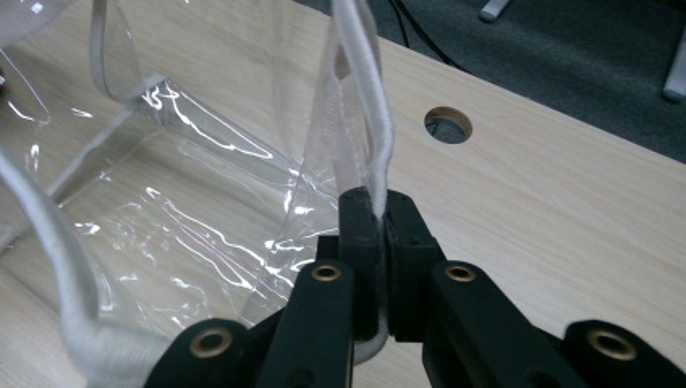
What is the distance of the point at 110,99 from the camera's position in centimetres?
35.2

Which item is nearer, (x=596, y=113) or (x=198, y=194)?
(x=198, y=194)

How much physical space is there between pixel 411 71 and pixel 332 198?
7.45 inches

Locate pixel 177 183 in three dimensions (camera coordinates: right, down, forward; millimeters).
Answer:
(-146, -9, 309)

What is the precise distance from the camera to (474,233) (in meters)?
0.301

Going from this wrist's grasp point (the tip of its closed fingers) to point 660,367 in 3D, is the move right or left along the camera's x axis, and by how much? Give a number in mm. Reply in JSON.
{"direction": "right", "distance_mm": 38}

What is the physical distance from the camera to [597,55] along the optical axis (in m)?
1.441

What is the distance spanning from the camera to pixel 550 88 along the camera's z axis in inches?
52.30

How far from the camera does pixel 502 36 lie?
1.464 m

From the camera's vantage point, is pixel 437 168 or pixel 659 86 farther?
pixel 659 86

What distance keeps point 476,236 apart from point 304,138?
18.0 cm

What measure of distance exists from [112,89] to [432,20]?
1.442 meters

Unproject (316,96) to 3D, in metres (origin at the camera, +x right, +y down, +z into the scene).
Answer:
(-0.027, -0.102, 0.368)

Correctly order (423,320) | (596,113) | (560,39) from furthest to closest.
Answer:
(560,39) > (596,113) > (423,320)

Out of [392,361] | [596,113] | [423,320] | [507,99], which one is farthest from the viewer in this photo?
[596,113]

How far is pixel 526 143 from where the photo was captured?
0.355 m

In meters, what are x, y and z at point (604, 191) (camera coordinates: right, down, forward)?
(0.248, -0.002, 0.330)

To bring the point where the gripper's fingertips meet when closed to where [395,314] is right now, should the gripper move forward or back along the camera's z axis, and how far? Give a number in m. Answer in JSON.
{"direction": "back", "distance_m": 0.032}

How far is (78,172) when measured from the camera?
1.013 ft

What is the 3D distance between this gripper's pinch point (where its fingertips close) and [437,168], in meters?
0.236

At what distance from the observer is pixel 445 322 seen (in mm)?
65

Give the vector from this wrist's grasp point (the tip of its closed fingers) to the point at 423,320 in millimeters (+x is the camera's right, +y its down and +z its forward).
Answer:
(9, 22, -33)

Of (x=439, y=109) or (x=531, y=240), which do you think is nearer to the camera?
(x=531, y=240)

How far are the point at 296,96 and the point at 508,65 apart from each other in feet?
4.240

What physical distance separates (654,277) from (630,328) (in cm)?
5.6

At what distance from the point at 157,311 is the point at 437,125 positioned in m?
0.303

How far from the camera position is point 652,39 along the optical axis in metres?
1.514
